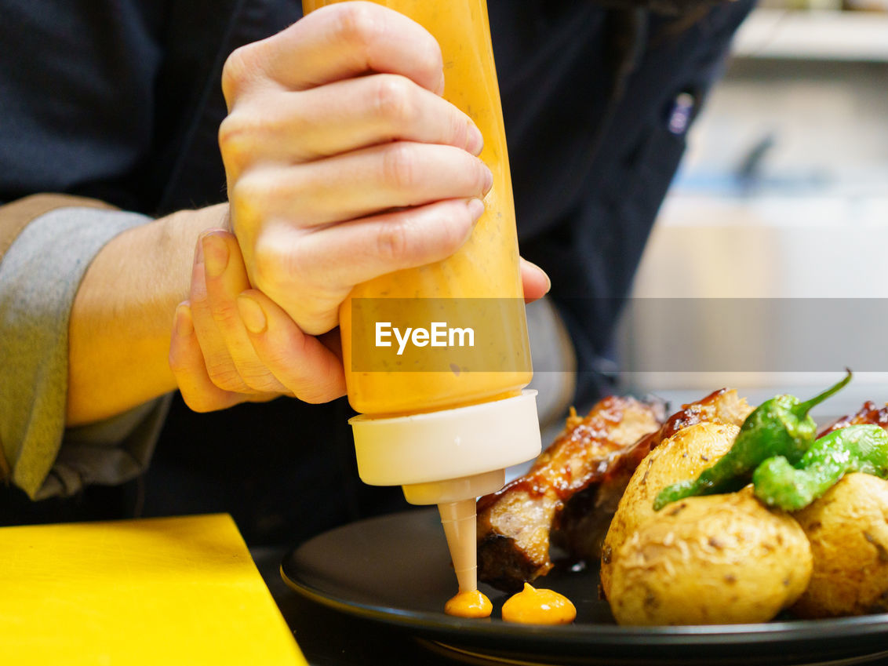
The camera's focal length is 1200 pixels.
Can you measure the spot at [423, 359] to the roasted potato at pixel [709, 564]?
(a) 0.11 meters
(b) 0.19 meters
(a) 0.11 meters
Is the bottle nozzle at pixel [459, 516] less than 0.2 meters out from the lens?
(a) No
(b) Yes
(a) No
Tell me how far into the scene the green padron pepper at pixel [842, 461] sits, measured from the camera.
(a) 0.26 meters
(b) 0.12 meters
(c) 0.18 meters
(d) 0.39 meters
(d) 0.39 meters
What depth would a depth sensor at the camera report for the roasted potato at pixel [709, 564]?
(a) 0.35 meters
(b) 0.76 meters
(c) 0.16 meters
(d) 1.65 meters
(a) 0.35 meters
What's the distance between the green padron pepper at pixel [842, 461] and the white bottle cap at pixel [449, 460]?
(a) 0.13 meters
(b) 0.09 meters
(a) 0.13 meters
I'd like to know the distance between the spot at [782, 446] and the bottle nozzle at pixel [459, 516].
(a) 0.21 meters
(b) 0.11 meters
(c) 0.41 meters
(b) 0.11 meters
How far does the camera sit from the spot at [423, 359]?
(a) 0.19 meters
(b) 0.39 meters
(b) 0.39 meters
